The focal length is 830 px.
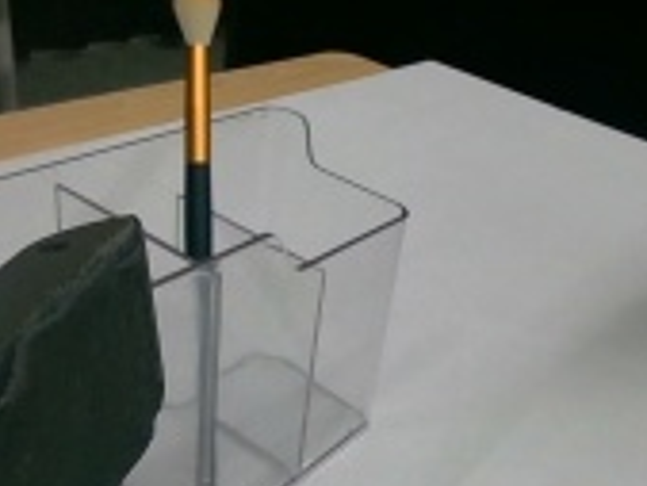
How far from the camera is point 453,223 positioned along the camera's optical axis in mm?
456

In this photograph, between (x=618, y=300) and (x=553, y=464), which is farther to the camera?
(x=618, y=300)

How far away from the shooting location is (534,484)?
0.282m

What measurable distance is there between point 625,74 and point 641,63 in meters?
0.027

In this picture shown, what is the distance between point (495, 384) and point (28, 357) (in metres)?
0.278

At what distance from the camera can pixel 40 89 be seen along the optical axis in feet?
7.339

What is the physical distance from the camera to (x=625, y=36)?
1.018 metres

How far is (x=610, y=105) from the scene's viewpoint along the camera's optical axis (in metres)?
1.051

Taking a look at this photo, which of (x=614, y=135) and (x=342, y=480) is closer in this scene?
(x=342, y=480)

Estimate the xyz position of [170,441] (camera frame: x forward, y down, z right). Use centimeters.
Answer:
(21.0, 5.0, -3.7)

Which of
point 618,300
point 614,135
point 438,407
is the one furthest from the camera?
point 614,135

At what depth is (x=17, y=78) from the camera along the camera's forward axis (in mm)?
2286

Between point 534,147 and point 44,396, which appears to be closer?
point 44,396

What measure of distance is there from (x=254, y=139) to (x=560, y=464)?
158 millimetres

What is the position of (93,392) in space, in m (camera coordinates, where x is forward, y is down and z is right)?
(0.086, 0.015, -0.023)

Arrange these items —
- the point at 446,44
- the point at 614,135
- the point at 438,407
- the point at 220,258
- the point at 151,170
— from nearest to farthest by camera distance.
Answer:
the point at 220,258 → the point at 151,170 → the point at 438,407 → the point at 614,135 → the point at 446,44

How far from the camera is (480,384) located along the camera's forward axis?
33.0 cm

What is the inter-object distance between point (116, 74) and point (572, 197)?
208.6 centimetres

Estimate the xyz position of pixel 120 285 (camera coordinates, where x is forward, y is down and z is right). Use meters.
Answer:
(0.092, 0.005, -0.021)

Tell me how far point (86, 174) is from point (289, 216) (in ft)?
0.243

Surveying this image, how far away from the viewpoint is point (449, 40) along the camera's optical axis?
1.264m

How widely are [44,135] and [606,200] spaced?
13.66 inches

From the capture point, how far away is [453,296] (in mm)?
388
